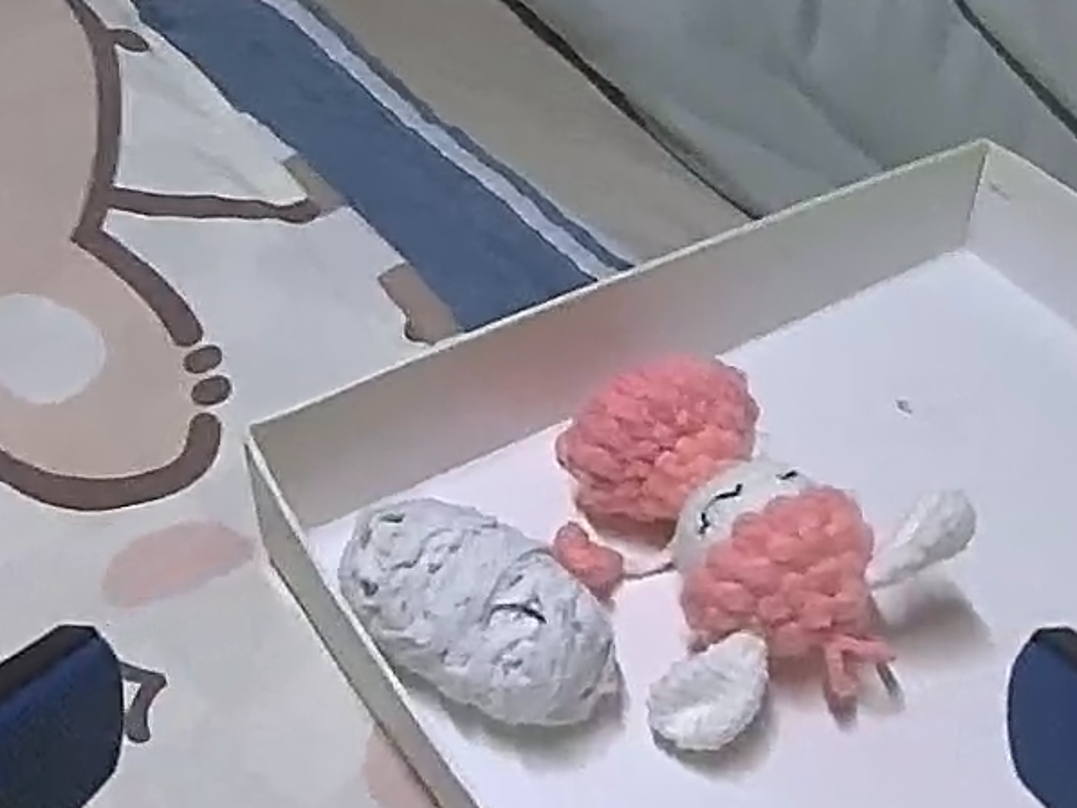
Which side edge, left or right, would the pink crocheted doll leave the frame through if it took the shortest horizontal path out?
Right
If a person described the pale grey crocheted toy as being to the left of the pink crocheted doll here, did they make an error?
No
